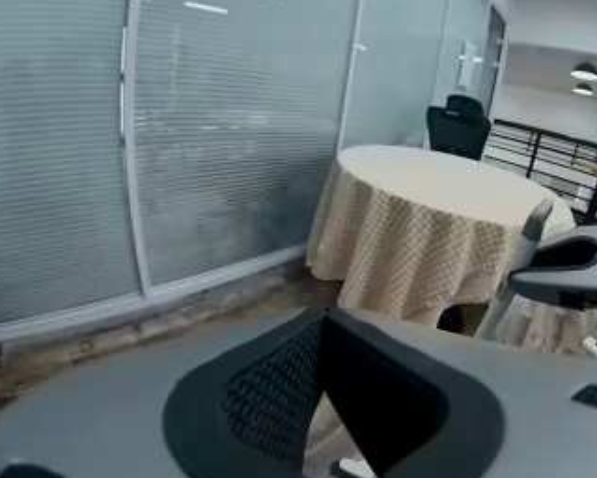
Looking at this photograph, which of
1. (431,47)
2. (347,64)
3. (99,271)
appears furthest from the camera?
(431,47)

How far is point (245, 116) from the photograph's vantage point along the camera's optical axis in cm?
112.0

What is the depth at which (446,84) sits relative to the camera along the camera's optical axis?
2038 mm

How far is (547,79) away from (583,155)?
139.9cm

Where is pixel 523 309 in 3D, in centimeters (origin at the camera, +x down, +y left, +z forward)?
(47.7, -129.3, 141.1)

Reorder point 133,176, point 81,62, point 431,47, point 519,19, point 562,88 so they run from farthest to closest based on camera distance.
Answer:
point 562,88 > point 519,19 > point 431,47 > point 133,176 > point 81,62

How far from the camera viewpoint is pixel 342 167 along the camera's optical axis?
0.995 meters

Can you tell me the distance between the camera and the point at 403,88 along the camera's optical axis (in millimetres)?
1679

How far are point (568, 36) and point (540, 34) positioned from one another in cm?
37.3

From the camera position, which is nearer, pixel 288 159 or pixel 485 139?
pixel 288 159

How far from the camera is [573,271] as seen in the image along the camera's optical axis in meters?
0.196

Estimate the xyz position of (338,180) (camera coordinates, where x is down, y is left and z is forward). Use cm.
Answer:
(-21.2, -14.6, 100.9)

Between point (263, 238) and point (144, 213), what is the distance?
25.42 inches

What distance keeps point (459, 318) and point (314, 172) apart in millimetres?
1111

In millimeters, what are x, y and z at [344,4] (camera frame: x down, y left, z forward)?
(-1151, -217, 1082)

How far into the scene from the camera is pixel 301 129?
133.7 centimetres

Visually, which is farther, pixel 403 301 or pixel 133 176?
pixel 133 176

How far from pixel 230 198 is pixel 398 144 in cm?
134.3

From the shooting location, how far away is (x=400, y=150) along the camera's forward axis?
138.6 centimetres

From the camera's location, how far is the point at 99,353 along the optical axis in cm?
100.4

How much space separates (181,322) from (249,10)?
1.336 metres

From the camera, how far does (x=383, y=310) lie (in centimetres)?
91.7

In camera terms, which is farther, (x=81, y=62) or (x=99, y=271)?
(x=99, y=271)
